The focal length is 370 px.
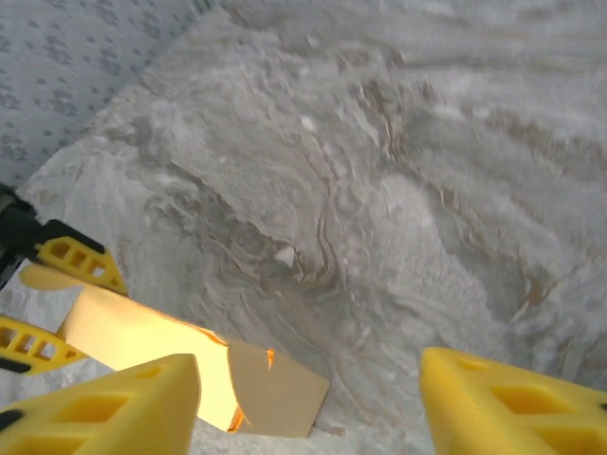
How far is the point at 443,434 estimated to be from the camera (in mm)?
80

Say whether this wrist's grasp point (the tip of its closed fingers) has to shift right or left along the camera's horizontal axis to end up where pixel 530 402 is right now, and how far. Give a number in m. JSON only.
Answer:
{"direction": "right", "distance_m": 0.043}

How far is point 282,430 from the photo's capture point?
0.709 feet

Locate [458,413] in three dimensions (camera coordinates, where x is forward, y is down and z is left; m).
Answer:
(0.072, 0.036, -0.030)

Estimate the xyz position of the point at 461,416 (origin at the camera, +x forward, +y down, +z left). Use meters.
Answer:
(0.071, 0.037, -0.030)

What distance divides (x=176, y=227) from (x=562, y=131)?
390mm

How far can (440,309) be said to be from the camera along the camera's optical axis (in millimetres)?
271

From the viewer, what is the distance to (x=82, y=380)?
0.345 metres

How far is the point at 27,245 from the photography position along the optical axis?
0.225 metres

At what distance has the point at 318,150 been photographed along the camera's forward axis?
1.340ft

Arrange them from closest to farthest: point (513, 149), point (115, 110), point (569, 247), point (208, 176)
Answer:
point (569, 247)
point (513, 149)
point (208, 176)
point (115, 110)

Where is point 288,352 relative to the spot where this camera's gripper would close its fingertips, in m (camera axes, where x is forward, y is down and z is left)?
(0.200, 0.063, 0.014)

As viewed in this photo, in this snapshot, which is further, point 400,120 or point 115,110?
point 115,110

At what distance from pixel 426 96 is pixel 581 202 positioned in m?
0.189

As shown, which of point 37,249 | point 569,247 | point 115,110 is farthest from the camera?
point 115,110

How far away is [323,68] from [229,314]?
0.344 m

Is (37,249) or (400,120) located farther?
(400,120)

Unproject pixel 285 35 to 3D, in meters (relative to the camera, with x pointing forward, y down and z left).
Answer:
(0.580, -0.303, 0.030)

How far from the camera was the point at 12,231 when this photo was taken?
0.222 meters

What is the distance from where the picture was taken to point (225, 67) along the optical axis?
58.8cm

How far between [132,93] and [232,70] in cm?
21.3

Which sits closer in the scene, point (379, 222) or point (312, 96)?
point (379, 222)

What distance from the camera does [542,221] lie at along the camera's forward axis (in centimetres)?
28.0

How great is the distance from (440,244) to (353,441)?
0.160m

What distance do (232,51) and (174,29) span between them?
24.8cm

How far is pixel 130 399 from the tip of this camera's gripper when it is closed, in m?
0.042

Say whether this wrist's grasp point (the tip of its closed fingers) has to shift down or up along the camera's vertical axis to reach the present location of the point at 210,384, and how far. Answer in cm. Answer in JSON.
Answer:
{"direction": "down", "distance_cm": 3.9}
